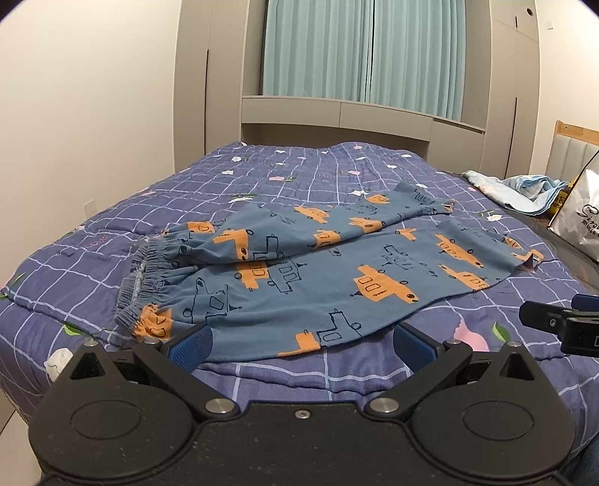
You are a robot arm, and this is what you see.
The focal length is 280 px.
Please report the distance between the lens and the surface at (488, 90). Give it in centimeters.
151.7 centimeters
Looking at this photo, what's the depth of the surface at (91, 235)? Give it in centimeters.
38.5 centimeters
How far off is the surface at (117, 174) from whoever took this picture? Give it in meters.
1.329 meters
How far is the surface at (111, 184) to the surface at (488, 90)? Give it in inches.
106.0 inches
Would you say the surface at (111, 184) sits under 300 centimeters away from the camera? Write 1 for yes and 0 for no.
1
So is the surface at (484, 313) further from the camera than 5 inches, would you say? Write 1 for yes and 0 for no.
1
